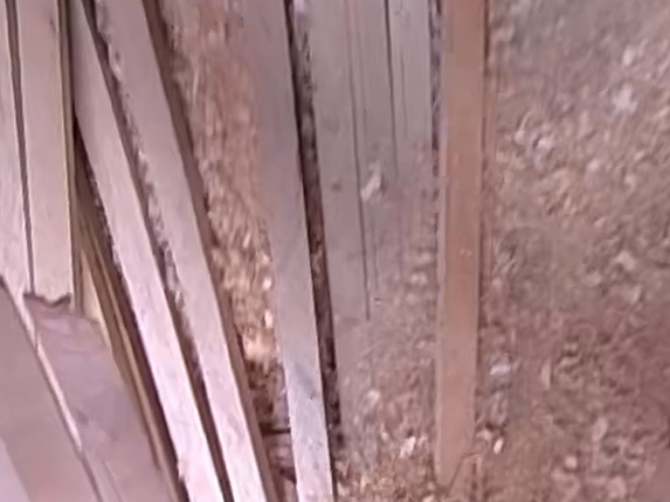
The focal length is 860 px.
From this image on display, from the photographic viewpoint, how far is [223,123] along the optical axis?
1.889 ft

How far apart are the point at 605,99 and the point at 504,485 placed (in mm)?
273

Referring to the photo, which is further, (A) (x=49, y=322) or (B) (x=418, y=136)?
(B) (x=418, y=136)

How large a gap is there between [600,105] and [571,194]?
0.059 meters

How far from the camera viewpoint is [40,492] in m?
0.343

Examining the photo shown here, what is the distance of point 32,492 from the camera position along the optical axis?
13.48 inches

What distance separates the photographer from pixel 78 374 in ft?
1.134

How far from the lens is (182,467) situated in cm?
60.0

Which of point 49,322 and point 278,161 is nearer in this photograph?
point 49,322

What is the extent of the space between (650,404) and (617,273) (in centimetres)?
9.3

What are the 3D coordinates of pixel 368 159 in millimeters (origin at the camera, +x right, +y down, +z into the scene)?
(23, -59, 575)

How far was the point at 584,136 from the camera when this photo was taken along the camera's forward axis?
56.7cm

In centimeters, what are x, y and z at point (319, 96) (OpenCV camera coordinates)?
(-0.9, -9.7, 56.6)

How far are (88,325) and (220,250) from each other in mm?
236

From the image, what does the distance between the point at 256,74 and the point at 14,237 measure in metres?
0.187

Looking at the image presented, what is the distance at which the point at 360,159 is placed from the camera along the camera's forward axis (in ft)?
1.885

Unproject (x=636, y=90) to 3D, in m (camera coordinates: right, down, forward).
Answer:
(0.197, -0.103, 0.564)

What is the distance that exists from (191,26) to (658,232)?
33.6 cm

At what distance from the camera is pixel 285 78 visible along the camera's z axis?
552mm

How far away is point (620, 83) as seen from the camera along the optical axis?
56.4 centimetres

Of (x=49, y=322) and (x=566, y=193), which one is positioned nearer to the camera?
(x=49, y=322)
